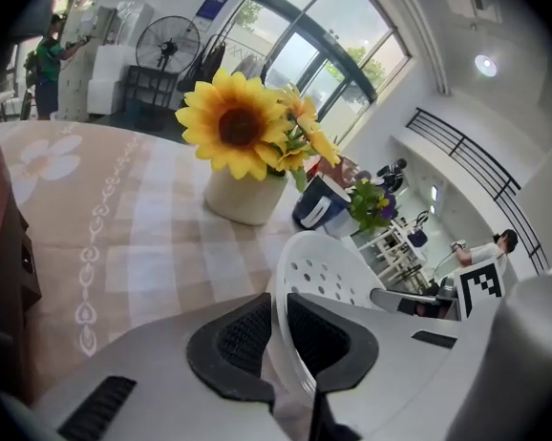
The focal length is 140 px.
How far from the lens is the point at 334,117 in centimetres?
299.7

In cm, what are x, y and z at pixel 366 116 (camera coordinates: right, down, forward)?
(230.3, -268.6, 289.6)

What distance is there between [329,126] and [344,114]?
53.3cm

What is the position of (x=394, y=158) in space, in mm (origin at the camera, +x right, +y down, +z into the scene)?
(4202, -2214, 4045)

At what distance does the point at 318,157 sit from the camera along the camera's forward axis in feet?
7.508

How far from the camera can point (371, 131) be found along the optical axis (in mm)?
3118

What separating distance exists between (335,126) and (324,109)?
60.4 cm

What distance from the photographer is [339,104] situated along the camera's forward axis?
274.8 cm

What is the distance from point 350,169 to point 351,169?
0.050 metres

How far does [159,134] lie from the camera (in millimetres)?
1450

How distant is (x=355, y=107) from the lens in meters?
2.852

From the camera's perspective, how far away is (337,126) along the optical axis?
10.493ft

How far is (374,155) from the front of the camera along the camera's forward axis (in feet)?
12.251

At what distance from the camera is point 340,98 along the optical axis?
2.633 meters

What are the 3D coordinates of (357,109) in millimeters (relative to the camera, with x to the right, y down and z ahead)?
(2089, -2892, 2900)
